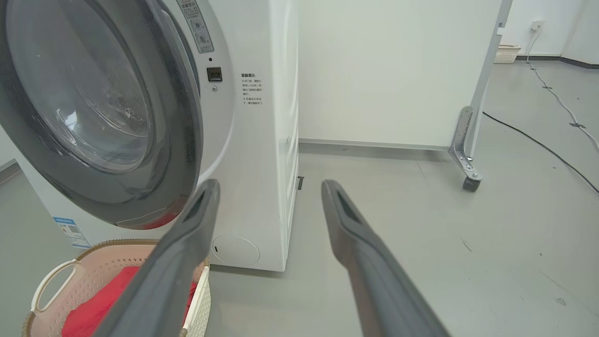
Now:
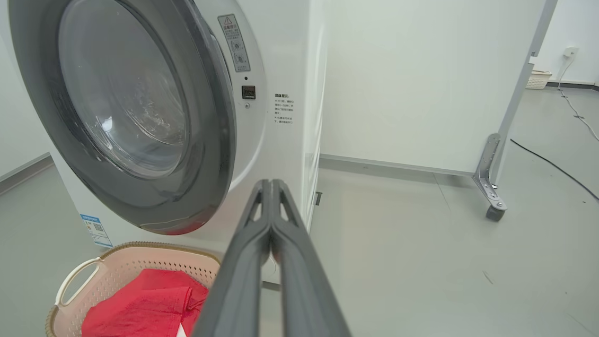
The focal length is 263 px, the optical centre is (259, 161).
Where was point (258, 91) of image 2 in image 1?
[224, 72]
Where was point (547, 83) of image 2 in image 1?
[517, 57]
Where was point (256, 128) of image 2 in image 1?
[226, 112]
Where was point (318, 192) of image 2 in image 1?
[300, 177]
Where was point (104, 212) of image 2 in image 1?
[77, 212]
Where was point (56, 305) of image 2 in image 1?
[33, 311]
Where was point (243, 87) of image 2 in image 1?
[208, 69]
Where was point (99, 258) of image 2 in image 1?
[75, 260]
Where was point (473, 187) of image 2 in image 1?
[450, 160]
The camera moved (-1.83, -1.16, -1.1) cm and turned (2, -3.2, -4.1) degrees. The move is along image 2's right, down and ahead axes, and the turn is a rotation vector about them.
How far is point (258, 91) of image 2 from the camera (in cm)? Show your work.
Match in image 1: (224, 72)
Lens distortion: small
Corrected for the turn = (224, 72) rotated by (-2, 3.2, 4.1) degrees = (245, 81)
Shift in x = 245 - 258 = -13 px
Pixels from centre = 245 - 259 = -14 px
Depth = (focal length * move right - pixels from centre * move ahead) / shift = (263 * (-1.83) - (-14) * (-1.1)) / (-13) = (-481.29 - 15.4) / (-13) = -496.69 / (-13) = 38.2 cm
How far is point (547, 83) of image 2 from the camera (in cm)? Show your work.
Match in image 1: (517, 57)
Lens distortion: too large to triangulate
Depth ~ 218.1 cm
